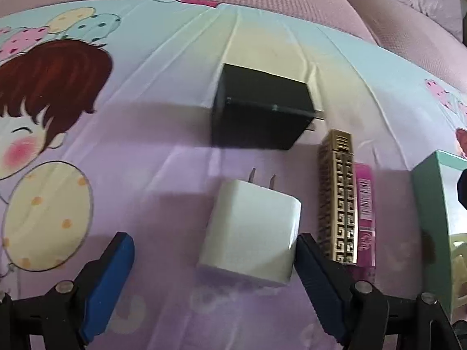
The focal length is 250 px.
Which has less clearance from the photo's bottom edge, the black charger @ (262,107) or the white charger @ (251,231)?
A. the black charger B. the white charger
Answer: B.
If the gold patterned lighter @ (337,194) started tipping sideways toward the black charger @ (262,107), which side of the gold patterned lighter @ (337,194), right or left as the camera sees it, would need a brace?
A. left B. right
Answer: A.
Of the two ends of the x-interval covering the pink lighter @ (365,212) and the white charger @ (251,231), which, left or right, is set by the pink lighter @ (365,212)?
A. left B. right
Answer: B.
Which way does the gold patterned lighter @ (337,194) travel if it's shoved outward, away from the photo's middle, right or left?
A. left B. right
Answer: B.
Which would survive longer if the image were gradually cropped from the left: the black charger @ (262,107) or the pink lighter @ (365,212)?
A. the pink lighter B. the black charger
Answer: A.
